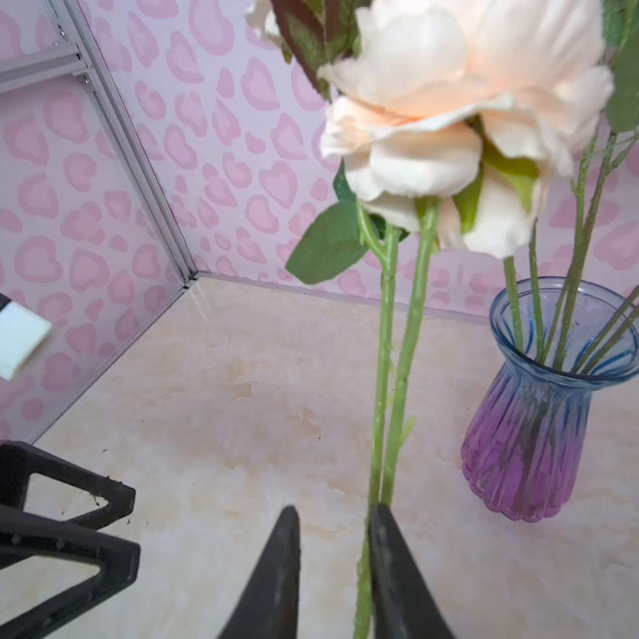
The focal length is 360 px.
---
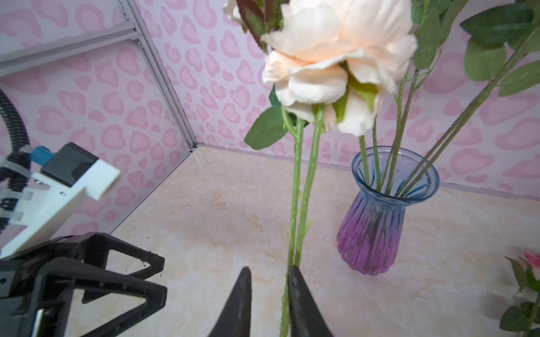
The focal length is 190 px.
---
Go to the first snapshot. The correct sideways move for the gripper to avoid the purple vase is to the left.
